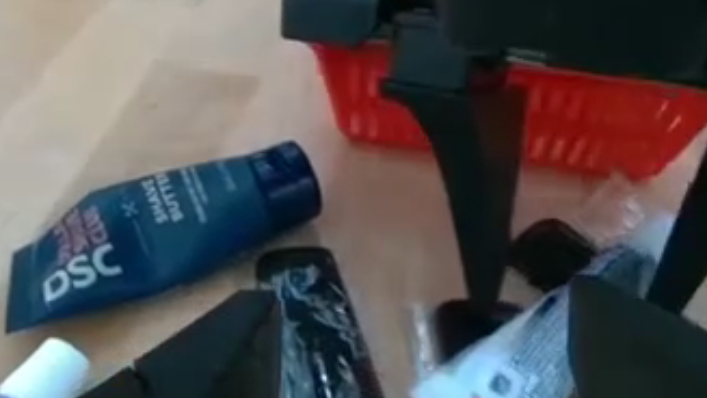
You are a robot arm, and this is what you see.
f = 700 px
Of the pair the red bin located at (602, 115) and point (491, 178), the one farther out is the red bin located at (602, 115).
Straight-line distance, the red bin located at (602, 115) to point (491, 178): seven centimetres.
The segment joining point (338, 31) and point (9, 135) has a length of sixteen centimetres.
